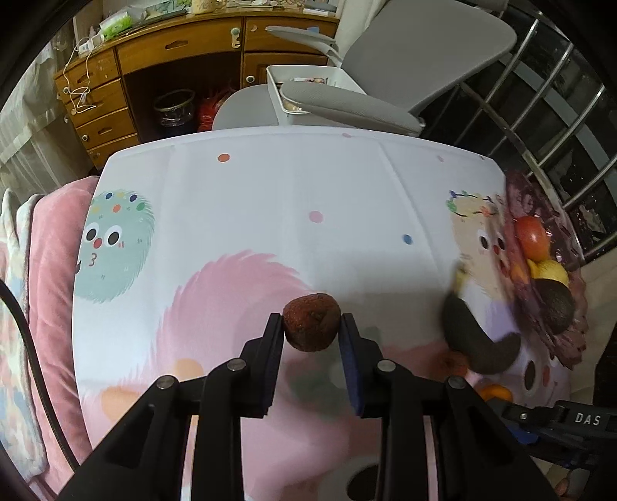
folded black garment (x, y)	folded black garment not found
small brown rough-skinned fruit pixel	311,321
